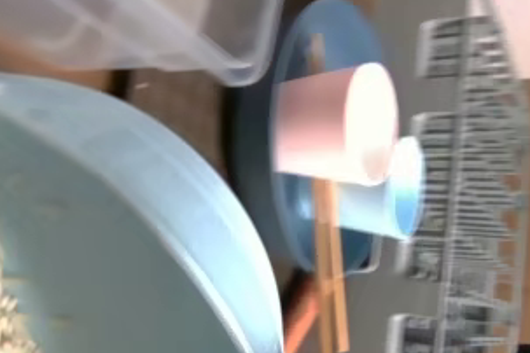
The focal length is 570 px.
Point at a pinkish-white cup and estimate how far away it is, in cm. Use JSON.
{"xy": [336, 105], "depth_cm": 33.3}
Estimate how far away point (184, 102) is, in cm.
33.7
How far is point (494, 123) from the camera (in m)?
0.790
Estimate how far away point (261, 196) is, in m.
0.354
